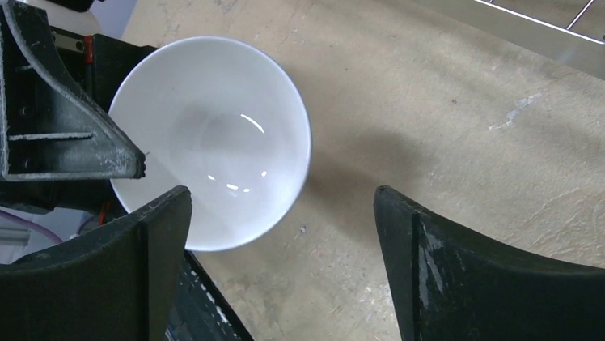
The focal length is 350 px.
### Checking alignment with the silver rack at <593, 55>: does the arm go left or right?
right

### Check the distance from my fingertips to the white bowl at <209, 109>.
9.6 cm.

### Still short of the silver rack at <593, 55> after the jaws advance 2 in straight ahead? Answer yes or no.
No

